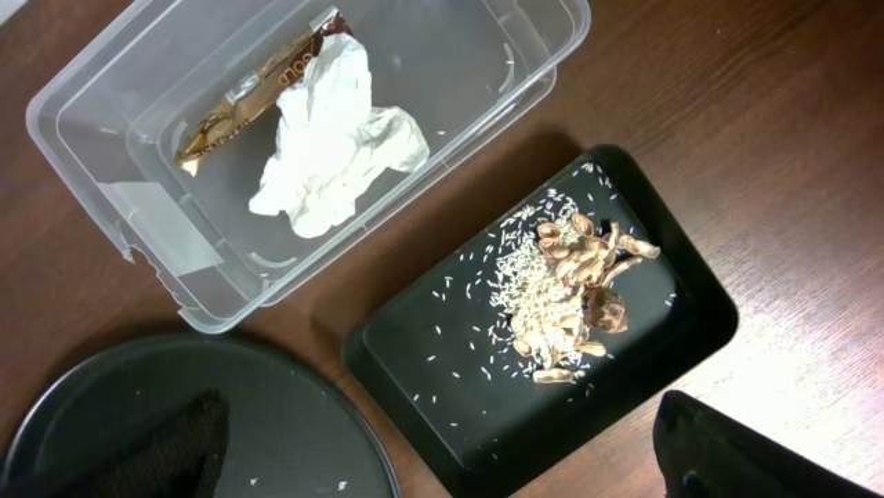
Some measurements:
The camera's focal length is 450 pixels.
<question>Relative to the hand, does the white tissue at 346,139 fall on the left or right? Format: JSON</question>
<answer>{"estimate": "left"}</answer>
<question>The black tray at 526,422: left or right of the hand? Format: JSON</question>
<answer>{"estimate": "right"}</answer>
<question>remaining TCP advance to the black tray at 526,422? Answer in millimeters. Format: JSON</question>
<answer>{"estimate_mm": 221}</answer>
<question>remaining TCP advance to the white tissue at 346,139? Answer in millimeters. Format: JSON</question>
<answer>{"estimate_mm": 264}</answer>
